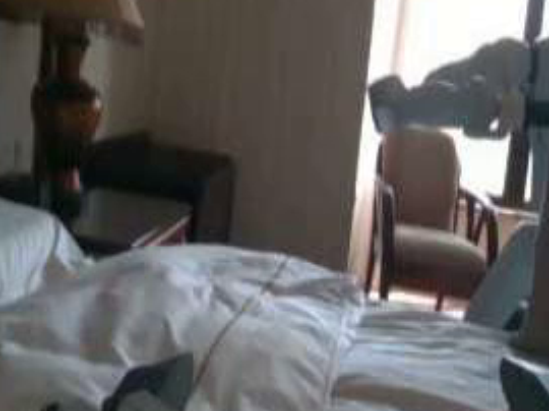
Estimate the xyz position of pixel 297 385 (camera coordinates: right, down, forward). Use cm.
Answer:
(3.7, 20.2, 100.9)

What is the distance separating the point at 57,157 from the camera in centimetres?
208.5

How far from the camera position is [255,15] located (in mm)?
3349

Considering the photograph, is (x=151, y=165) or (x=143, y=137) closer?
(x=151, y=165)

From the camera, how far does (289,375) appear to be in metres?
1.026

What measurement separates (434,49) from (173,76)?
1572 millimetres

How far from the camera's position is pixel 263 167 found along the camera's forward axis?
3.376m

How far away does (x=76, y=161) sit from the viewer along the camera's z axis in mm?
2116

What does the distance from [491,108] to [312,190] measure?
188.0 cm

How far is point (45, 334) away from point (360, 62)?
2.539m

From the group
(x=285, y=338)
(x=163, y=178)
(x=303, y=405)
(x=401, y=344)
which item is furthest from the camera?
(x=163, y=178)

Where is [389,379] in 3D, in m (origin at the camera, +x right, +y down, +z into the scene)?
(0.204, 0.228, 1.162)

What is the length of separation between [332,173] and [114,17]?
1.577 metres

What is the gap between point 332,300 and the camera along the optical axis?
58.64 inches

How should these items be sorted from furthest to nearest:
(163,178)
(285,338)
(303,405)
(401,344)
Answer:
(163,178), (401,344), (285,338), (303,405)

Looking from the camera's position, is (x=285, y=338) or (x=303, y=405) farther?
(x=285, y=338)

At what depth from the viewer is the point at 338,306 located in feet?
4.816

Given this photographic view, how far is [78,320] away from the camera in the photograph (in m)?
1.025

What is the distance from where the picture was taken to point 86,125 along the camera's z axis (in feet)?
6.845

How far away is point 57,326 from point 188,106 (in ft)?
8.143

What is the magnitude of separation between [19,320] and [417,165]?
3.076 metres

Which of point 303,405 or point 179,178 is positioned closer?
point 303,405

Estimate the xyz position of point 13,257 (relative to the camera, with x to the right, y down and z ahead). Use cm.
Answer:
(-51.3, 7.5, 134.2)
